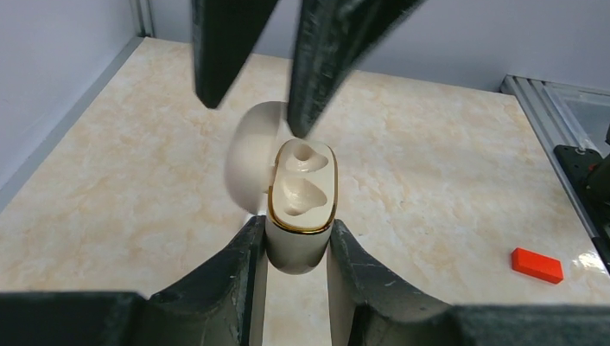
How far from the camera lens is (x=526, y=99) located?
0.707 m

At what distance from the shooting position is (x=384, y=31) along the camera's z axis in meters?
0.134

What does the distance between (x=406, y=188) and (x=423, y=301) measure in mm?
450

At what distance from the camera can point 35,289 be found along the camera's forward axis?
0.345 metres

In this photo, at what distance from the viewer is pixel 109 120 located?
521 mm

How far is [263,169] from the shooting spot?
11.9 centimetres

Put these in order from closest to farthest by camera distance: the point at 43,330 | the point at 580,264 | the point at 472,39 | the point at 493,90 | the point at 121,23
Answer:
the point at 43,330 → the point at 580,264 → the point at 121,23 → the point at 472,39 → the point at 493,90

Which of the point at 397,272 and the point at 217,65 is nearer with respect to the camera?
the point at 217,65

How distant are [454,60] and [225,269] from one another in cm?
77.0

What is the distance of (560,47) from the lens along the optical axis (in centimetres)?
71.6

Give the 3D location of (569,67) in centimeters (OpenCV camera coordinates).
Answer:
(51.9, -20.7, 74.2)

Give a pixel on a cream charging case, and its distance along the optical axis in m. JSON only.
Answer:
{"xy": [298, 241], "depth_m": 0.116}

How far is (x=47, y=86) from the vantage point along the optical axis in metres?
0.501

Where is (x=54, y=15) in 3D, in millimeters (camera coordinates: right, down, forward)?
(-340, -214, 498)

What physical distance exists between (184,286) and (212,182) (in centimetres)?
39.8

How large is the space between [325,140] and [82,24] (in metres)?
0.410

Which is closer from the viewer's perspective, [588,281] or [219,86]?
[219,86]

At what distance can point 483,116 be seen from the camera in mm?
655
